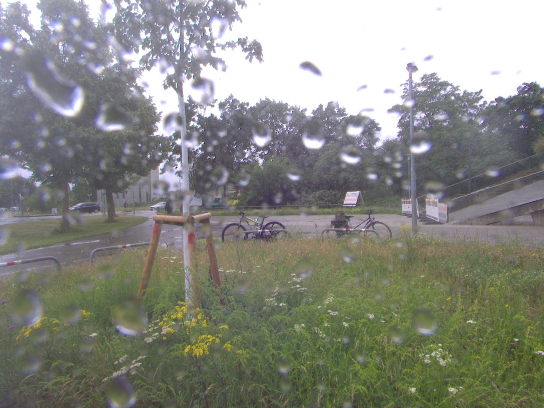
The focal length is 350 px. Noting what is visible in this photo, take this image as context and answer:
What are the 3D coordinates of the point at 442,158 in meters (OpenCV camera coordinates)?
(18.29, -4.68, 37.35)

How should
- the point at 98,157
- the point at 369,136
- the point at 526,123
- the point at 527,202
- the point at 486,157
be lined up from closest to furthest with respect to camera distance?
the point at 527,202
the point at 98,157
the point at 526,123
the point at 486,157
the point at 369,136

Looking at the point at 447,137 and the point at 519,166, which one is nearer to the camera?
the point at 519,166

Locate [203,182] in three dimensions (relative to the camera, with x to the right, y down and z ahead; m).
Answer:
(-9.77, -2.98, 49.97)

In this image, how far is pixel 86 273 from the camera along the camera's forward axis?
20.3ft

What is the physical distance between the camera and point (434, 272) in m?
5.58

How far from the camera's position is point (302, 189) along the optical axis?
43.4 meters

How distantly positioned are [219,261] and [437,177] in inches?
1484

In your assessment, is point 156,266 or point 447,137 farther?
point 447,137

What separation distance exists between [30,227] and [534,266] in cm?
2421

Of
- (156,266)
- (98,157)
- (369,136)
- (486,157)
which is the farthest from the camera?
(369,136)

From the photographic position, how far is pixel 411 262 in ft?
19.1

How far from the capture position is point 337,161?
41.9m

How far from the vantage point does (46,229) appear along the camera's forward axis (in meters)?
20.0

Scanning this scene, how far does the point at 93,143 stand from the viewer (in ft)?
53.1

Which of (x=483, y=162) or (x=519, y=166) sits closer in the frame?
(x=519, y=166)

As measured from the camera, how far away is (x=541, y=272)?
15.3ft

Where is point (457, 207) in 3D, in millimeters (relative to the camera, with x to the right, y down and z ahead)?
(10143, 156, 18909)

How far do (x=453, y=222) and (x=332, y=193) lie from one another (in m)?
25.3

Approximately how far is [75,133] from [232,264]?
12528mm

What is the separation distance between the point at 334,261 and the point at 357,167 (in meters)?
39.6

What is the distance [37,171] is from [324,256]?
76.5 feet

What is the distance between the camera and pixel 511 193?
14.1 m
